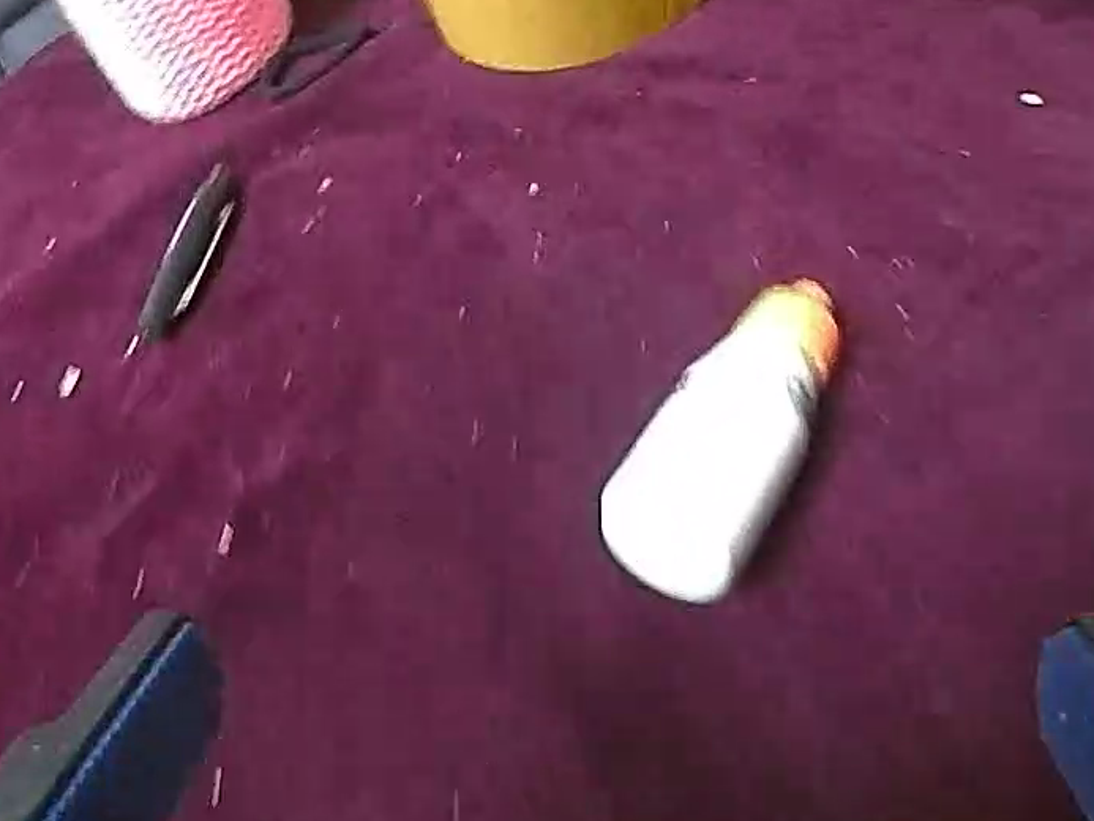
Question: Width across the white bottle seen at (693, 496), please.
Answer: 2.8 cm.

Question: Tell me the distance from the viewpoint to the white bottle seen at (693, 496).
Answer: 16.7 cm.

